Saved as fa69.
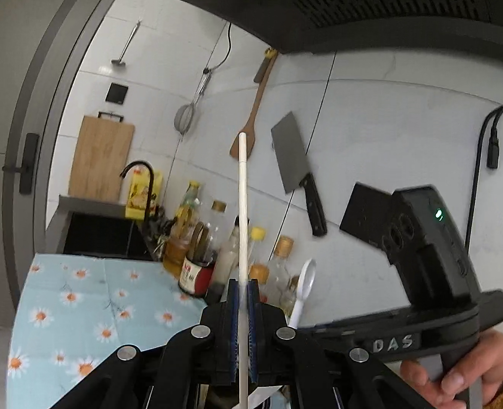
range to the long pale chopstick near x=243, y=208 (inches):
5
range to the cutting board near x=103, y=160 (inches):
35
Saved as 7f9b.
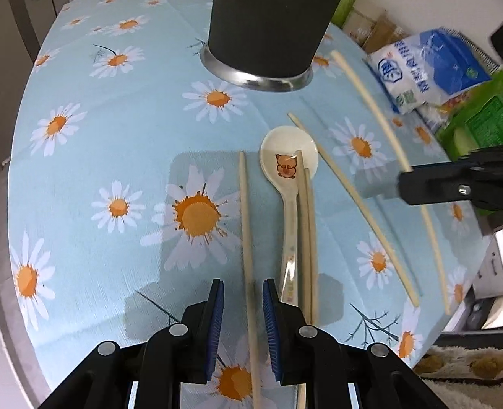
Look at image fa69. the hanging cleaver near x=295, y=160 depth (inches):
19
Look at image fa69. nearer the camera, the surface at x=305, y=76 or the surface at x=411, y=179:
surface at x=411, y=179
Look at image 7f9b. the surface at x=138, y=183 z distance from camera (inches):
6
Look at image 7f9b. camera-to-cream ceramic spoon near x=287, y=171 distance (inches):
6
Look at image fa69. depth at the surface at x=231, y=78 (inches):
32
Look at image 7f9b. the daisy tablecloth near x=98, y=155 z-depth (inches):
6
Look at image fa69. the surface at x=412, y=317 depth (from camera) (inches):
4
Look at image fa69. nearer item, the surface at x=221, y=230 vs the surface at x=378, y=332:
surface at x=378, y=332
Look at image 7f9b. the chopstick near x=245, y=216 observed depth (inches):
6
